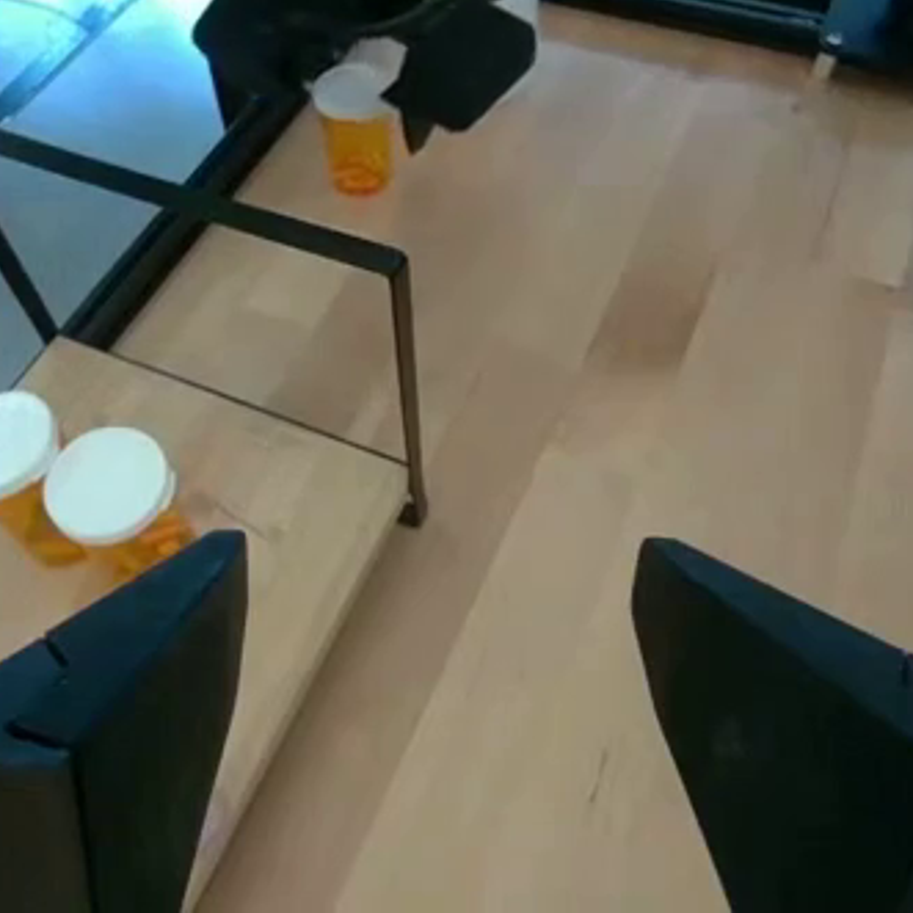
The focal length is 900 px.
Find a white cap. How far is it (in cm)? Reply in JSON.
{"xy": [114, 484], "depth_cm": 32.0}
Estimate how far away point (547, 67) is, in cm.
61.9
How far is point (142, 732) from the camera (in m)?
0.071
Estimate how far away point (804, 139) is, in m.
0.560
